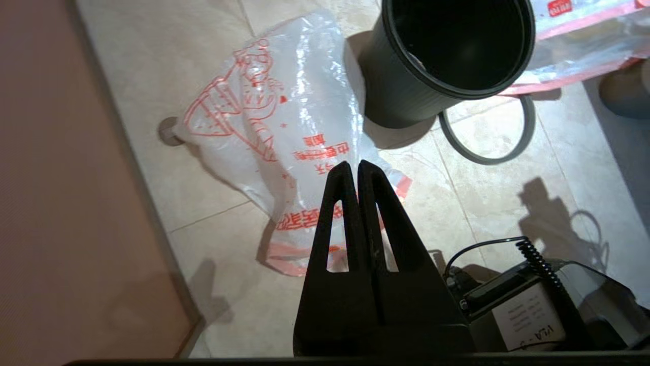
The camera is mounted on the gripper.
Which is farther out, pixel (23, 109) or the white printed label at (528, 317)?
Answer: the white printed label at (528, 317)
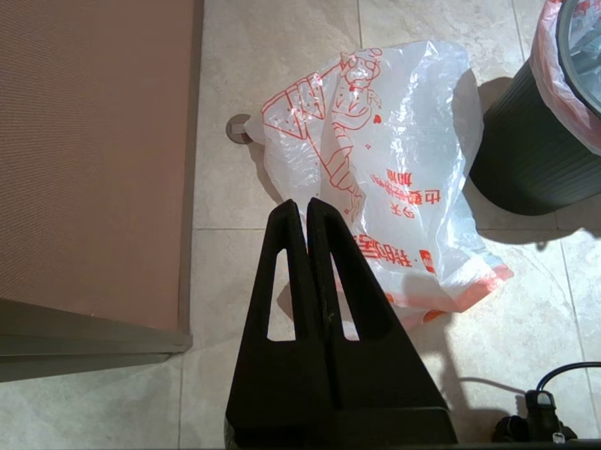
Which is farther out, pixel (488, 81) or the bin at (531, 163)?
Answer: pixel (488, 81)
